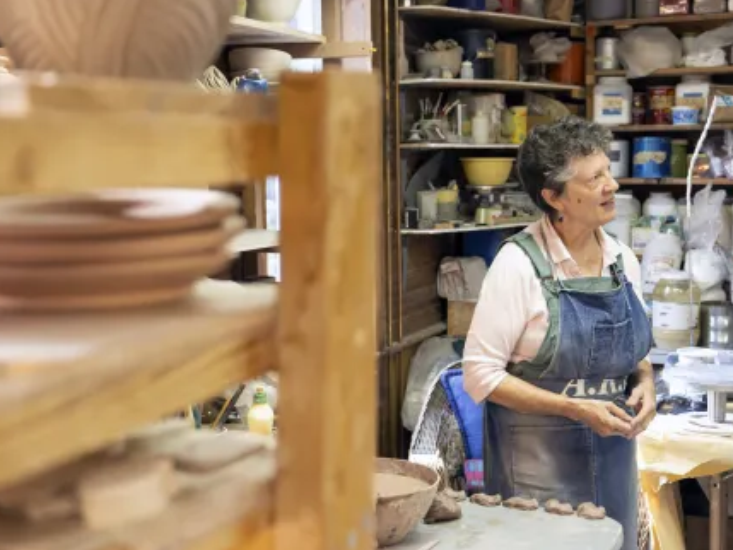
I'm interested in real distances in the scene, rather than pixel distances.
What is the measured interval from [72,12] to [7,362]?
0.31 m

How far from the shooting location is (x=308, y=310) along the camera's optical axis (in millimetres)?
878

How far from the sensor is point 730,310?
17.8 feet

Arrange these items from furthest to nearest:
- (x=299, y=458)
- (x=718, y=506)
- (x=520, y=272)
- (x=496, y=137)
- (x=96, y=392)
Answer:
1. (x=496, y=137)
2. (x=718, y=506)
3. (x=520, y=272)
4. (x=299, y=458)
5. (x=96, y=392)

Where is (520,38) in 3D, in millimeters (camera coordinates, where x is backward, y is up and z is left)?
(-6121, 1228, -794)

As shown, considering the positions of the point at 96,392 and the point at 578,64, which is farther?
the point at 578,64

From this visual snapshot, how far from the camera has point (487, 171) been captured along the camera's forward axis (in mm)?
5569

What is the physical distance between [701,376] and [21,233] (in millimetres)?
3509

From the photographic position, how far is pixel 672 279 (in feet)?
17.5

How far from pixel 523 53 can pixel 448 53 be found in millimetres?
816

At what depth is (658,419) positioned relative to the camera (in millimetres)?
3926

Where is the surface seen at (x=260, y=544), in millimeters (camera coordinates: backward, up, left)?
(-916, -211, 83)

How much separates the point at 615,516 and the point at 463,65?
8.85 feet

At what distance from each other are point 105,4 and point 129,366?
0.30 m

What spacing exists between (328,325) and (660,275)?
4717mm

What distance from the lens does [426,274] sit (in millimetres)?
5735

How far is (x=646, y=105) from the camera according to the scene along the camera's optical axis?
19.6 ft

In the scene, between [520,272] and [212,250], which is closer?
[212,250]

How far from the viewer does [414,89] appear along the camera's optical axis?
215 inches

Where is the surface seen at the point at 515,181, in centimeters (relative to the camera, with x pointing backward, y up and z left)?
(-574, 45, -72)

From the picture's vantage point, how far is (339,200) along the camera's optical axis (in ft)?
2.86

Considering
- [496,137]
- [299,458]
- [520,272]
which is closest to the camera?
[299,458]

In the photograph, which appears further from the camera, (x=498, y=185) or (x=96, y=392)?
(x=498, y=185)
